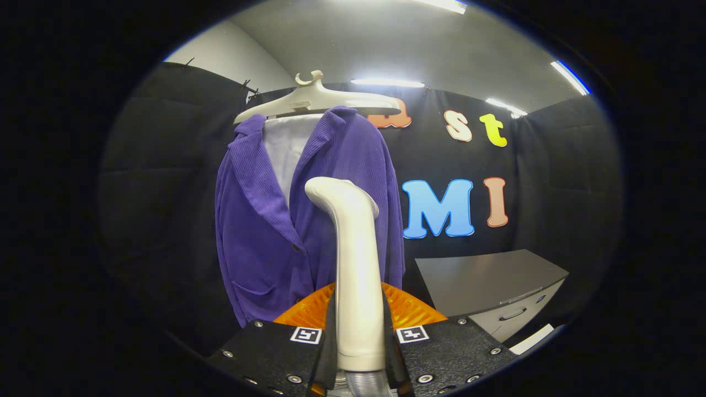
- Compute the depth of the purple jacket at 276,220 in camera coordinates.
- about 256 mm
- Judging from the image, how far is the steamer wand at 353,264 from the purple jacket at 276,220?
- about 187 mm
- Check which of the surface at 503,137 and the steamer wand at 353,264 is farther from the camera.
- the surface at 503,137
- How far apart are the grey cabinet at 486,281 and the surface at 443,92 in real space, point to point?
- about 1175 mm
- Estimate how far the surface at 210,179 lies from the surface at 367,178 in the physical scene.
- about 853 mm
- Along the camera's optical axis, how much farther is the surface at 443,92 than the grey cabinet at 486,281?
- about 475 mm
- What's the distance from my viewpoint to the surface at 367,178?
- about 286 mm
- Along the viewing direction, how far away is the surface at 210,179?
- about 672 mm
